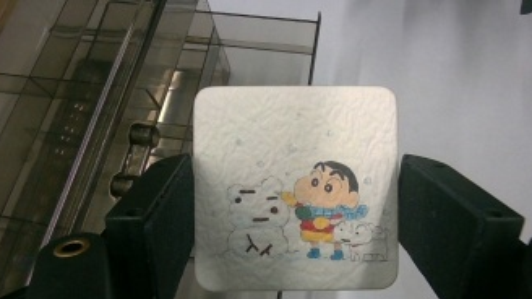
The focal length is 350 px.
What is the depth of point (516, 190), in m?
0.219
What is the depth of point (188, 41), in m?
0.202
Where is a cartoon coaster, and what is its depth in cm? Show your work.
Location: (296, 151)
Opposite edges: (295, 86), (295, 288)
Size in pixels = 288 - 86 = 202 px
Physical size ~ 5.4 cm
Distance from the camera = focal length * physical size / size in pixels = 350 * 5.4 / 202 = 9.4 cm
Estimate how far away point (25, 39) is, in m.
0.207
